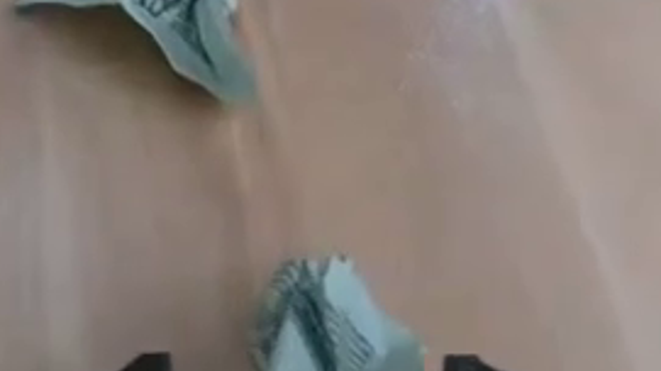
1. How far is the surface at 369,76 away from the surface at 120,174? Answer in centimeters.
5.1 cm
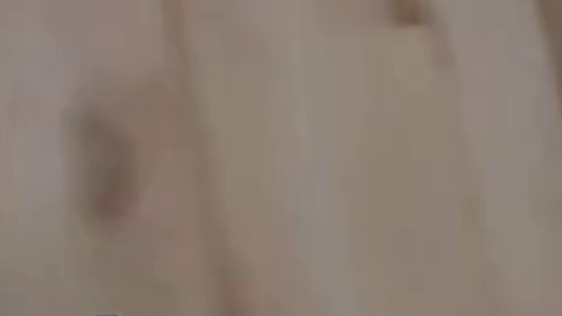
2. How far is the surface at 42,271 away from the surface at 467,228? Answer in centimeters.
13.9 cm
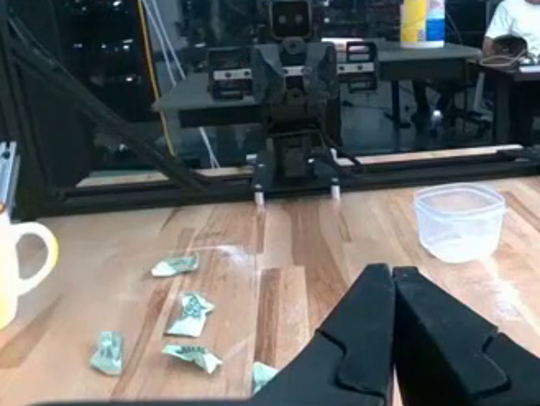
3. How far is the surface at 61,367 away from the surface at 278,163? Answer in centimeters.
41.4 cm
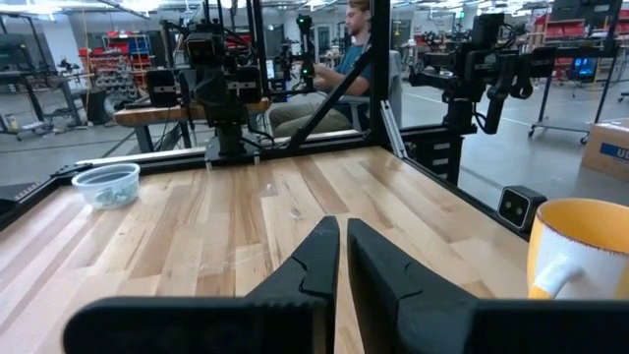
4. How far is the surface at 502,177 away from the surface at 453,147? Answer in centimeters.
196.7 cm
